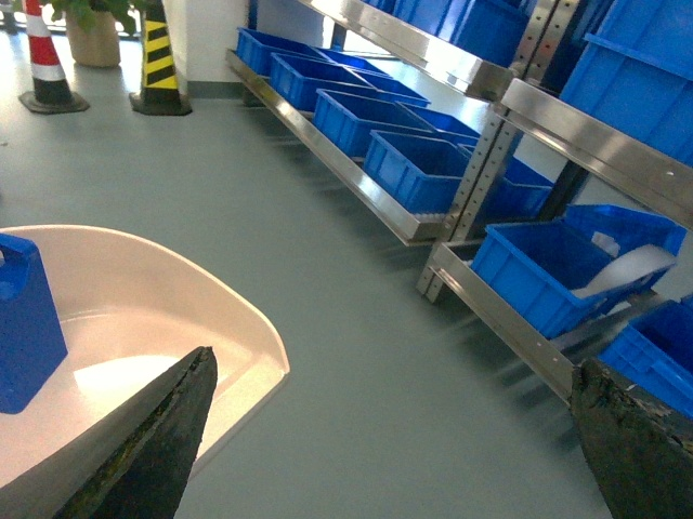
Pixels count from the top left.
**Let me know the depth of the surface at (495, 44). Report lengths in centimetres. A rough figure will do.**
125 centimetres

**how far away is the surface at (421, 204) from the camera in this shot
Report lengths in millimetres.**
1532 millimetres

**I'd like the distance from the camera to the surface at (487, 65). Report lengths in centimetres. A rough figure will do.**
117 centimetres

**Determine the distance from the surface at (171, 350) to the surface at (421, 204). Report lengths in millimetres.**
1344 millimetres

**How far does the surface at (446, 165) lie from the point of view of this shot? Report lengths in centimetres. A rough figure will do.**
190 centimetres

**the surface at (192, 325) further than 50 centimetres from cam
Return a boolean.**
false

